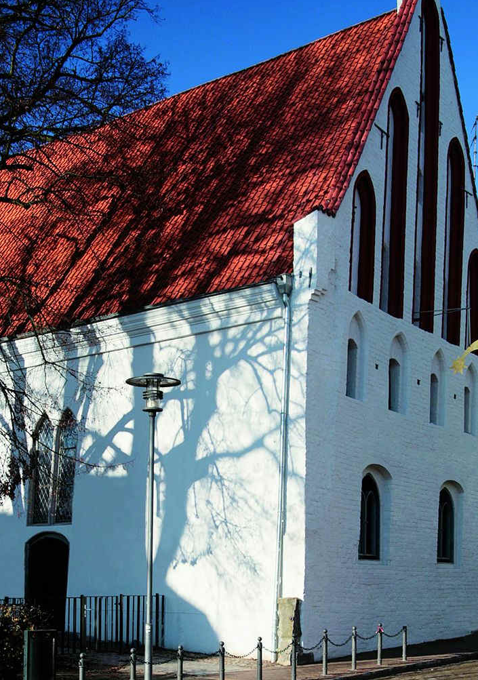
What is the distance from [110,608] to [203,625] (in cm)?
225

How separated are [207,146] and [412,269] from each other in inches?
242

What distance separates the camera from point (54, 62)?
2014 centimetres

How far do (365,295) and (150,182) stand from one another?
7.21 m

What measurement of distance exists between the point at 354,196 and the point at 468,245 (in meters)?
6.28

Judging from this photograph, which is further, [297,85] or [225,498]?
[297,85]

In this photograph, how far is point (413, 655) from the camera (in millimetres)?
19828

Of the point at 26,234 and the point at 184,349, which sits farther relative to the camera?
the point at 26,234

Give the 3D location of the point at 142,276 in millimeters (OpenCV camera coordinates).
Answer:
(-2184, -1446, 23152)

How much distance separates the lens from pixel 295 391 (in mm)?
19391

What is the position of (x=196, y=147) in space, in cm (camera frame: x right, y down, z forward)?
(-110, -496, 2623)

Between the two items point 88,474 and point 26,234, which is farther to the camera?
point 26,234

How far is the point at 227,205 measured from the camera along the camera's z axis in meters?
23.1

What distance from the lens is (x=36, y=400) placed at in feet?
80.4

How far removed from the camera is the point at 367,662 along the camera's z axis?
725 inches

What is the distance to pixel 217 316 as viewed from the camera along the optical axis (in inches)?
818

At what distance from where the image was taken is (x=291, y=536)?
1896 centimetres

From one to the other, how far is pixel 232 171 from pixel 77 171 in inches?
147

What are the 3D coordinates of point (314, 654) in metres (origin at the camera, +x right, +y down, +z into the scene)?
(1.36, 5.64, 18.65)

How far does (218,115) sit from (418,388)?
29.8 ft

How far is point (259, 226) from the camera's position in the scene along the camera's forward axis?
2148 cm

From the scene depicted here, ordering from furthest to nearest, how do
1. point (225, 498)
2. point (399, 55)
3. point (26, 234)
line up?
point (26, 234), point (399, 55), point (225, 498)

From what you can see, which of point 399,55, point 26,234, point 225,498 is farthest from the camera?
point 26,234
